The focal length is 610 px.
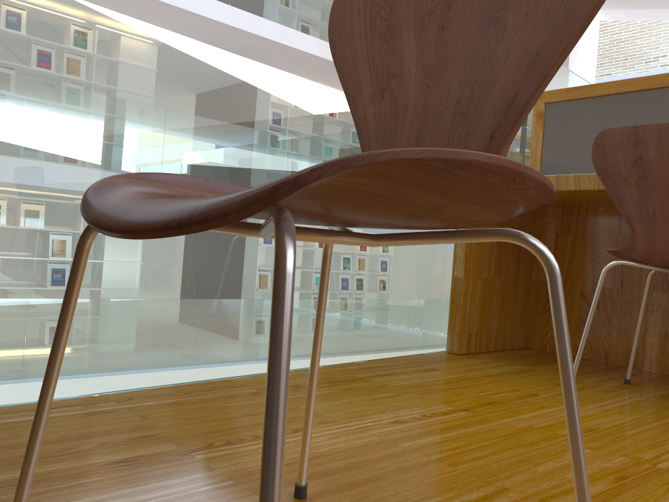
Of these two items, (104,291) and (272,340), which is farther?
(104,291)

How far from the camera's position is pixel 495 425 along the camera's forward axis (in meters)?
1.25

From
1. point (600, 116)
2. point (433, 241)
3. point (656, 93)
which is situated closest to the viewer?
point (433, 241)

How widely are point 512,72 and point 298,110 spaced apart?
3.48 ft

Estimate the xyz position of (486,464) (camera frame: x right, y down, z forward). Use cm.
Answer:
(25, 35, 101)

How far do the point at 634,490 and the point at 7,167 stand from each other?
1.17 meters

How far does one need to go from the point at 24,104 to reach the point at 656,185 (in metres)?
1.37

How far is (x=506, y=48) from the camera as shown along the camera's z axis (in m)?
0.59

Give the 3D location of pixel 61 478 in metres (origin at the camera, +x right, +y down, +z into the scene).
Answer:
(-0.36, 0.30, 0.82)

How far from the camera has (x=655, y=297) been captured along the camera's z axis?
2054 mm

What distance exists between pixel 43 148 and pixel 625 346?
1.90 m

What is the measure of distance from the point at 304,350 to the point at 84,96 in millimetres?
837

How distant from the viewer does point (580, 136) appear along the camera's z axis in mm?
2328

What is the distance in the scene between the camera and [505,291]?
227cm

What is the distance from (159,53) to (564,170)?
5.44ft

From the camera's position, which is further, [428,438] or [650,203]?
[650,203]

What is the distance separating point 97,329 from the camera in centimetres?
123

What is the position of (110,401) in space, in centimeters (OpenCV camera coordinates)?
(-44, 29, 121)

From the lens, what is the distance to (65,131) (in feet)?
3.81

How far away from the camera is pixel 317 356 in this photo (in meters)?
0.78

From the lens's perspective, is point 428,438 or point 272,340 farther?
point 428,438

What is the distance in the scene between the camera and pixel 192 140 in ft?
4.47

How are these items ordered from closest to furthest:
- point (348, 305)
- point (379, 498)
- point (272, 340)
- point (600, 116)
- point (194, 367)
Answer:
point (272, 340) → point (379, 498) → point (194, 367) → point (348, 305) → point (600, 116)
